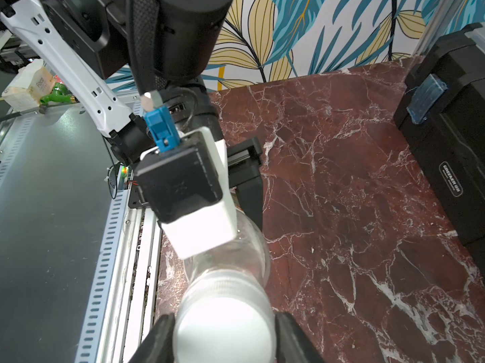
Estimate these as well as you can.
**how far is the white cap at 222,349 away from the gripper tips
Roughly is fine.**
15 millimeters

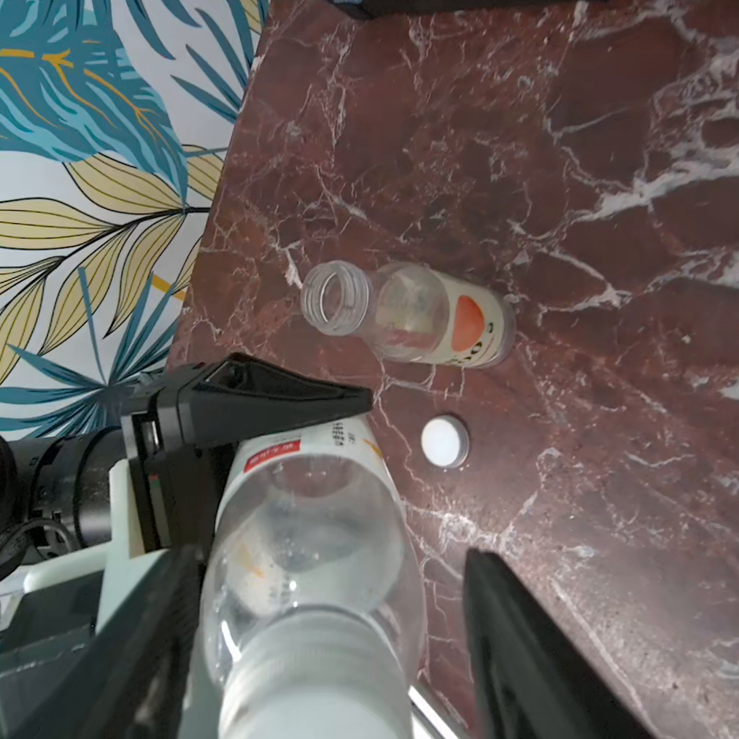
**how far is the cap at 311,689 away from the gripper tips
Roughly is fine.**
18 millimeters

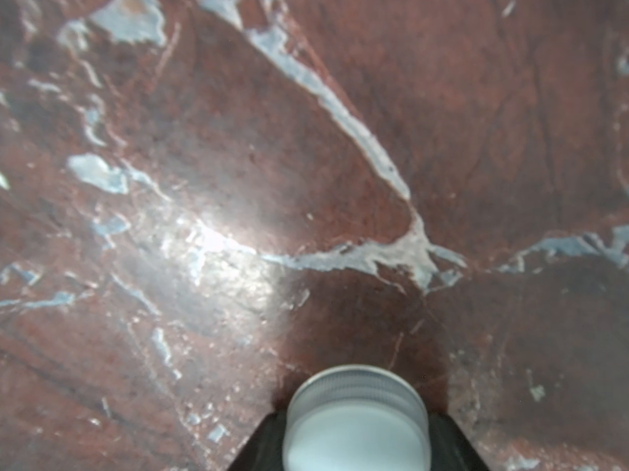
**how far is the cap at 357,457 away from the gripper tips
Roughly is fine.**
12 millimeters

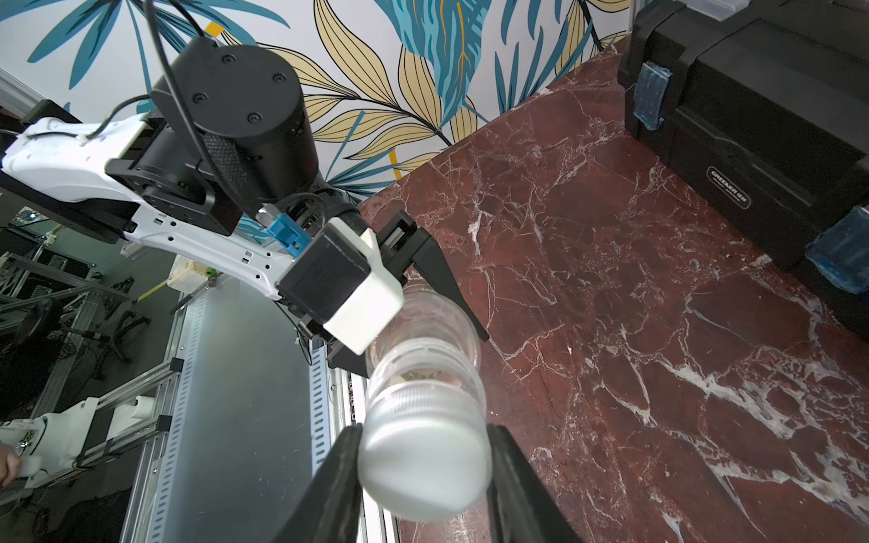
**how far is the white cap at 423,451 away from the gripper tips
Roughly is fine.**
18 millimeters

